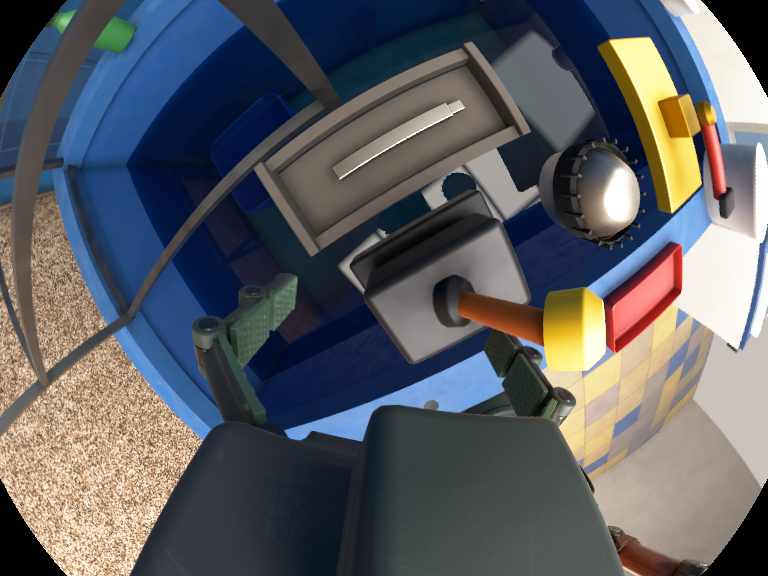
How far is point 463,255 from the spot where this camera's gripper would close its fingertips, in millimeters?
64

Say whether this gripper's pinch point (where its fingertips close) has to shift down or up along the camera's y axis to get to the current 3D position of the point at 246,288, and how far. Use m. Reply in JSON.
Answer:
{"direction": "up", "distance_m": 0.018}

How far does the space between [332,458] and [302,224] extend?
0.817 ft

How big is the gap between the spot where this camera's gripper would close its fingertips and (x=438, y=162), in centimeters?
16.5

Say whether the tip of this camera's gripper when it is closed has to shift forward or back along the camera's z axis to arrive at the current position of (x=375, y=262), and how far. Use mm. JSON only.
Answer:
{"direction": "forward", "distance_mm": 69}

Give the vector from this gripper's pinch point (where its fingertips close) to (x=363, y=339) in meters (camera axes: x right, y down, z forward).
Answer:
(-0.058, 0.106, 0.443)

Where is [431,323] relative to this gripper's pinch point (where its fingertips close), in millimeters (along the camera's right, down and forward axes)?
(28, 9, 24)

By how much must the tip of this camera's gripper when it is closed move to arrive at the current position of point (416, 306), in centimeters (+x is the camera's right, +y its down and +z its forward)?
(1.6, -0.5, 1.9)

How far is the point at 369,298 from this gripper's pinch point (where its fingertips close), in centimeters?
2.9

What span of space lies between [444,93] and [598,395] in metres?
2.464

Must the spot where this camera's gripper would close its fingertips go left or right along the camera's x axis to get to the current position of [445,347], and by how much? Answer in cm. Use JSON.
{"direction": "right", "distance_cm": 4.2}

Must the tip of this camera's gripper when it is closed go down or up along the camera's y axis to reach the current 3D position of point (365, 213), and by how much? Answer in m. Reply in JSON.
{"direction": "up", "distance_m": 0.095}

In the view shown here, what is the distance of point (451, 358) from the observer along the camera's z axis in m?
0.362

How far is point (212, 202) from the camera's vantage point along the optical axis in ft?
0.936

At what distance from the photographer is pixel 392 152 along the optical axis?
25.1 centimetres

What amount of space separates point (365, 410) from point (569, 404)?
1.139 feet

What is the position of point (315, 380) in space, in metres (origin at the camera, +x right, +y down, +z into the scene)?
(-0.160, 0.216, 0.561)

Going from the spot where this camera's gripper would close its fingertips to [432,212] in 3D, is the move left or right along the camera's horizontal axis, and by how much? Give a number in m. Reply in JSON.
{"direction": "right", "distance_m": 0.038}

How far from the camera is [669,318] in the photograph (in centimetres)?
124.9

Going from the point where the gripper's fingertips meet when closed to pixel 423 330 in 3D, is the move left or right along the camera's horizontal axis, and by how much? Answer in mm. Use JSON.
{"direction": "right", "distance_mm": 23}
